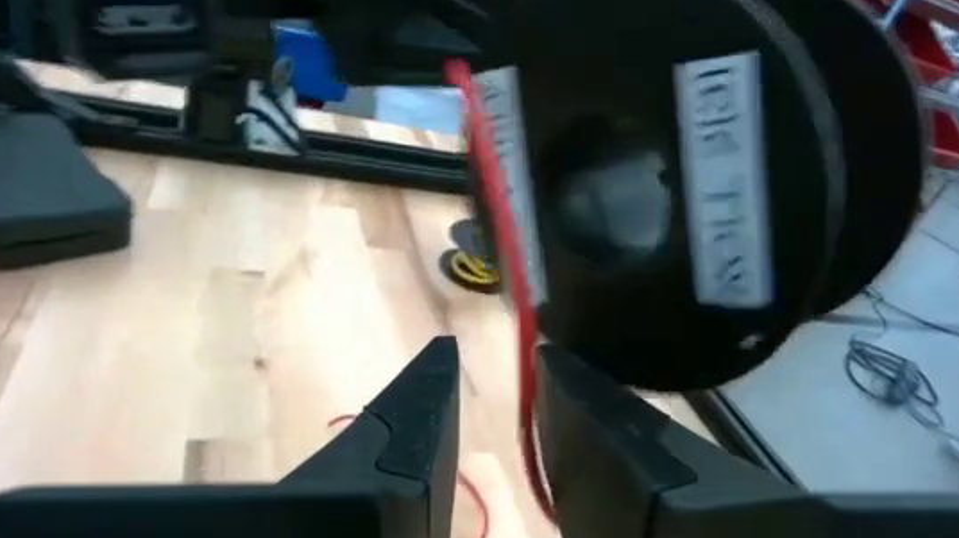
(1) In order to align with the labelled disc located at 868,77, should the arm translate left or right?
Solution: Right
